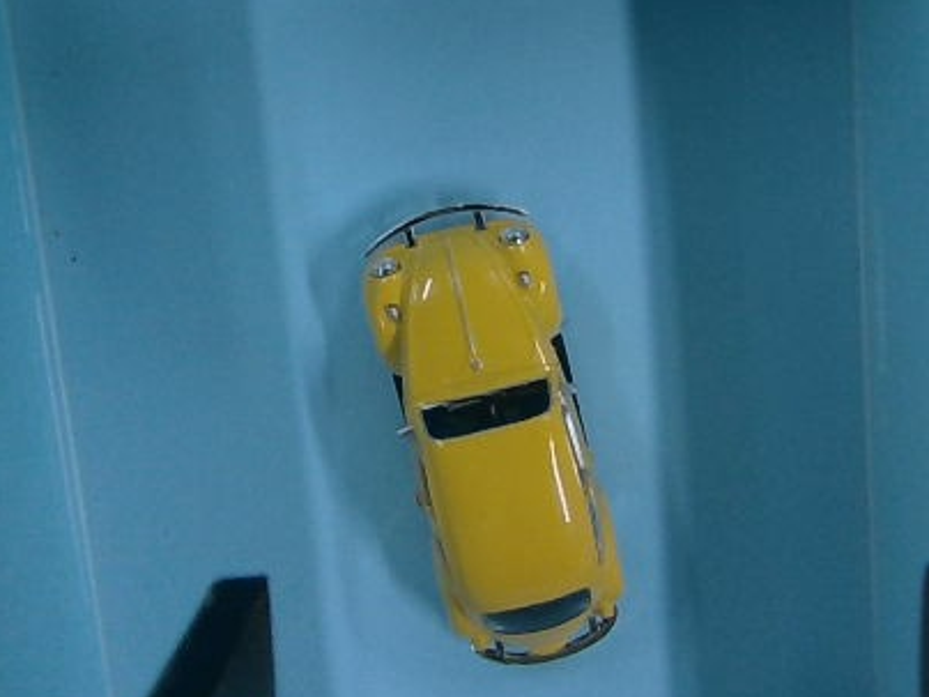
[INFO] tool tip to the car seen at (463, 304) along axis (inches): 4
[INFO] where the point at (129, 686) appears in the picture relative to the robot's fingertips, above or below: below
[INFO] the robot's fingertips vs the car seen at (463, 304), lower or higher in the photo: lower
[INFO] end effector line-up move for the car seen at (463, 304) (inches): left: 1, up: 1
